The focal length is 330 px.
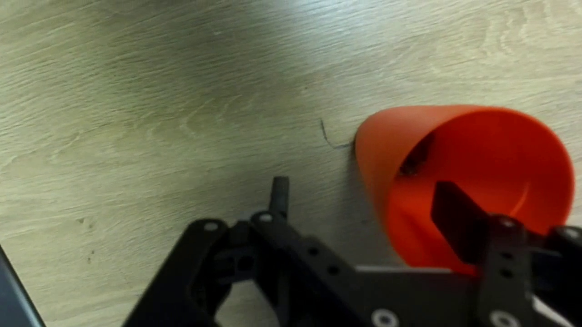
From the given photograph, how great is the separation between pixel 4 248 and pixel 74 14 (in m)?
0.212

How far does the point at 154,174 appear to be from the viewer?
0.277m

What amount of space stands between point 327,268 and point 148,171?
0.230 m

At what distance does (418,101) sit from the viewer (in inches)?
10.39

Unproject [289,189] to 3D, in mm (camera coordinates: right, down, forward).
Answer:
(-4, 21, 281)

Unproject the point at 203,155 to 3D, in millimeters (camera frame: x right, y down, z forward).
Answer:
(-74, -7, 274)

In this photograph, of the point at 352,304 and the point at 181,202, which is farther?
the point at 181,202

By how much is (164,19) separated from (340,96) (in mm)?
144

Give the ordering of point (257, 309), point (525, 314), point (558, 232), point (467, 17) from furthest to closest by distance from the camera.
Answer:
1. point (257, 309)
2. point (467, 17)
3. point (558, 232)
4. point (525, 314)

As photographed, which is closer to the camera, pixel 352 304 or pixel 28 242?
pixel 352 304

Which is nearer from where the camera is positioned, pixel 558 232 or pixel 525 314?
pixel 525 314

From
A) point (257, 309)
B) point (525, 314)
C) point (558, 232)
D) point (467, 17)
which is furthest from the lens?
point (257, 309)

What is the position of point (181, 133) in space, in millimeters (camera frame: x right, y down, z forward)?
(-91, -25, 269)

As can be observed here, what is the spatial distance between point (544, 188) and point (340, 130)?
0.473 feet

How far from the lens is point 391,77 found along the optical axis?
26.0 cm

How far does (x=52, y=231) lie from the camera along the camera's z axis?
29.0 cm

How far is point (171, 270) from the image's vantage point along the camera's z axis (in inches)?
3.63

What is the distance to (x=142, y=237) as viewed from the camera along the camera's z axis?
291 mm

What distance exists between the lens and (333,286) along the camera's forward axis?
0.080 meters

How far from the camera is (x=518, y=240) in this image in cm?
10.6

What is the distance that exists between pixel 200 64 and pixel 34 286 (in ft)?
0.831

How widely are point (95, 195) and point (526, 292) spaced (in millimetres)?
301

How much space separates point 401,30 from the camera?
0.826 feet
